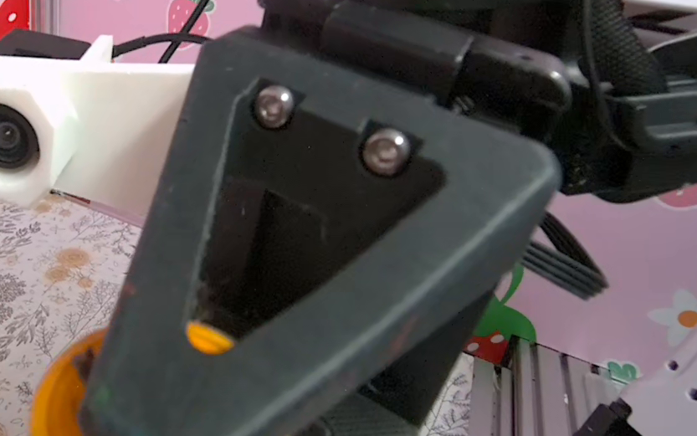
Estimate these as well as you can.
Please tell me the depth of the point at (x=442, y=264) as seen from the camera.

3.3 inches

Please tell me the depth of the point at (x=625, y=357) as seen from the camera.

29.0 inches

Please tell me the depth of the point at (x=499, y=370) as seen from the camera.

28.1 inches

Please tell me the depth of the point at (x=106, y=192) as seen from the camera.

5.2 inches

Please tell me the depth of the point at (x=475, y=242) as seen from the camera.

3.4 inches

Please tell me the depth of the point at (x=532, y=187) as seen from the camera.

3.6 inches

